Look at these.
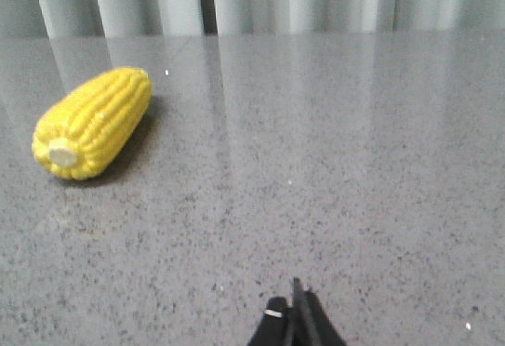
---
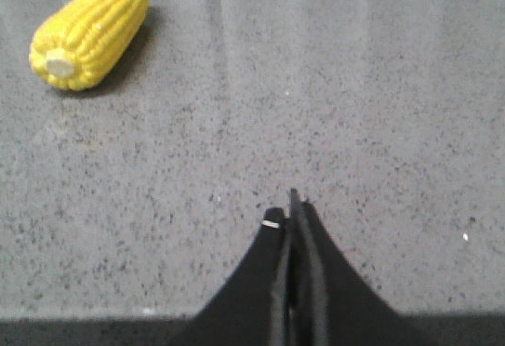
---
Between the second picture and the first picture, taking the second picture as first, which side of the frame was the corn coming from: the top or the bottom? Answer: the top
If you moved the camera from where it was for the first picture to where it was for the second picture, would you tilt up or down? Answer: down
